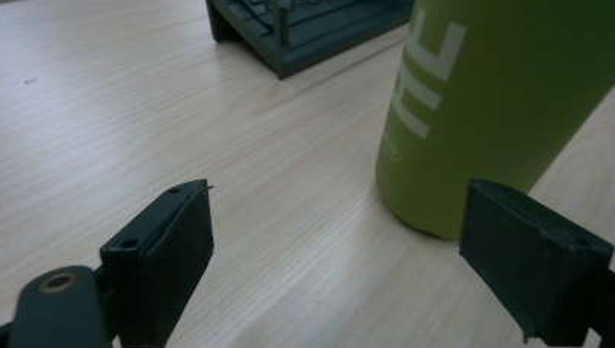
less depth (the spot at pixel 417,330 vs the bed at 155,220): Not found.
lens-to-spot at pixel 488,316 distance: 13.3 centimetres.
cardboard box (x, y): Not in the image.
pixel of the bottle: 503,88
